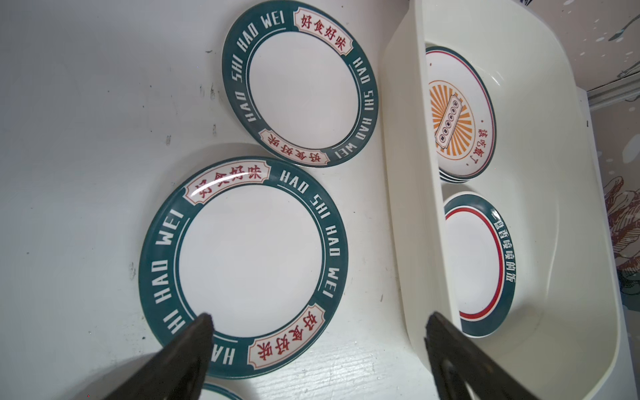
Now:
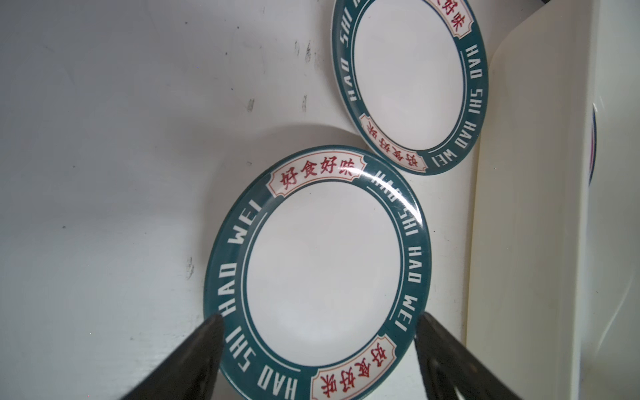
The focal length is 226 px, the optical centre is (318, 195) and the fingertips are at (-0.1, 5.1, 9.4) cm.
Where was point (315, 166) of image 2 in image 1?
[226, 176]
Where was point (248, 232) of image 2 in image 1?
[174, 235]
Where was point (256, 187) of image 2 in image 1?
[174, 199]
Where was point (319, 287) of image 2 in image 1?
[247, 272]
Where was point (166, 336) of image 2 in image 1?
[118, 327]
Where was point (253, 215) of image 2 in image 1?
[177, 221]
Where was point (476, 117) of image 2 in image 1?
[371, 113]
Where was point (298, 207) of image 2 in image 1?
[218, 210]
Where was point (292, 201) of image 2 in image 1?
[211, 206]
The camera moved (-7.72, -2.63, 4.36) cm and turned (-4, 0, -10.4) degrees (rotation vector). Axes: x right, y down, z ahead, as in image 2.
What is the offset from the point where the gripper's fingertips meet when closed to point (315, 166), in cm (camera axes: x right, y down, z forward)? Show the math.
Same point in image 1: (226, 176)
Lens distortion: small
Without the rotation = (226, 176) rotated by (4, 0, 10.4) degrees = (231, 144)
Shift in x = 231 - 315 = -84 px
Pixels from centre = 231 - 318 = -87 px
Depth = (focal length * move right - pixels from centre * move ahead) / shift = (226 * (-7.72) - (-87) * 4.36) / (-84) = (-1744.72 - (-379.32)) / (-84) = -1365.4 / (-84) = 16.3 cm
Right of the camera ≈ -0.2 cm
Down from the camera ≈ -1.9 cm
From the fingertips = (right, down, depth) - fingertips = (-0.2, -1.9, 16.3) - (-0.1, 5.1, 9.4) = (-0.1, -7.0, 6.9) cm
Is that point where the fingertips would close? no
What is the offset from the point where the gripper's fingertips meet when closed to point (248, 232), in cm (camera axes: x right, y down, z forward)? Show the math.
Same point in image 1: (174, 235)
Lens distortion: small
Without the rotation = (174, 235) rotated by (4, 0, 10.4) degrees = (171, 193)
Shift in x = 171 - 248 = -77 px
Pixels from centre = 171 - 318 = -147 px
Depth = (focal length * move right - pixels from centre * move ahead) / shift = (226 * (-7.72) - (-147) * 4.36) / (-77) = (-1744.72 - (-640.92)) / (-77) = -1103.8 / (-77) = 14.3 cm
Right of the camera = (x - centre x) * depth / focal length = (248 - 318) * 14.3 / 226 = -4.4 cm
Down from the camera = (y - centre y) * depth / focal length = (232 - 195) * 14.3 / 226 = 2.3 cm
From the fingertips = (right, down, depth) - fingertips = (-4.4, 2.3, 14.3) - (-0.1, 5.1, 9.4) = (-4.3, -2.8, 4.9) cm
Is that point where the fingertips would close? no
